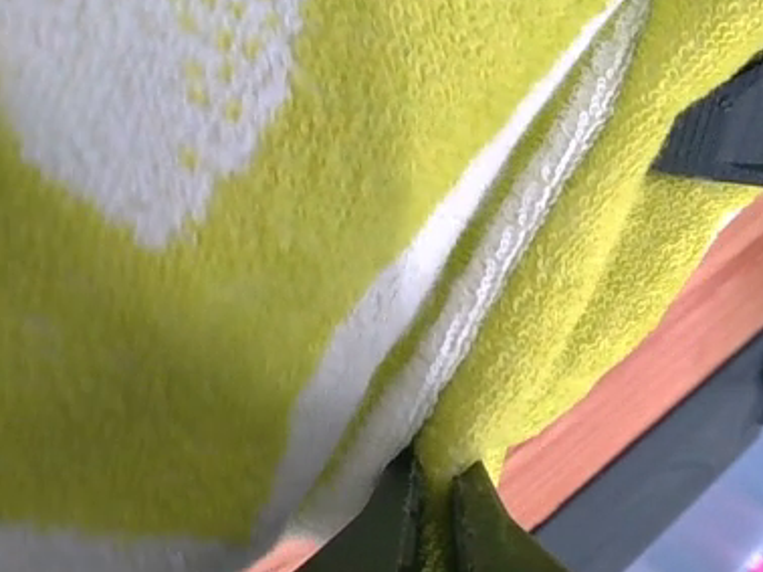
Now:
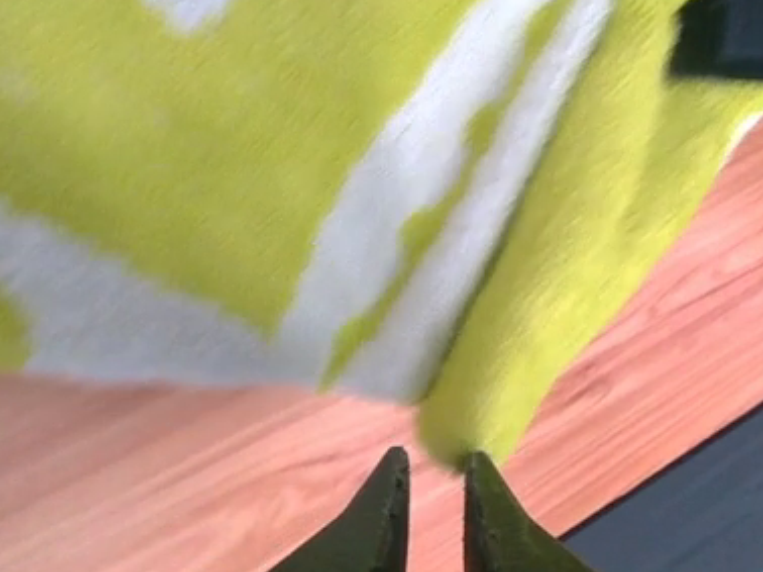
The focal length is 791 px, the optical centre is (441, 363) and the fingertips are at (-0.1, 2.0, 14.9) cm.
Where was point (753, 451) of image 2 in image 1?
[655, 454]
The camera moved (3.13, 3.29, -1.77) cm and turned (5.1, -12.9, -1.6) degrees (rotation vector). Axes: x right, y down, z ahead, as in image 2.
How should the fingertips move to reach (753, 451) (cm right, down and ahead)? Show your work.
Match in image 1: (655, 454)
Lens distortion: small
Corrected for the turn = (655, 454) rotated by (-5.1, 12.9, 1.6) degrees = (864, 548)
Disparity in x = 864 - 753 = 111 px
Pixels from centre = 864 - 441 = 423 px
Depth = (focal length × move right - pixels from centre × move ahead) / disparity = (791 × 3.13 - 423 × (-1.77)) / 111 = (2475.83 - (-748.71)) / 111 = 3224.54 / 111 = 29.0 cm
Right of the camera = (x - centre x) × depth / focal length = (753 - 441) × 29.0 / 791 = 11.4 cm
Down from the camera = (y - centre y) × depth / focal length = (451 - 363) × 29.0 / 791 = 3.2 cm
Offset = (right, down, depth) - fingertips = (11.4, 3.2, 29.0) - (-0.1, 2.0, 14.9) = (11.5, 1.2, 14.1) cm
Between the fingers? no
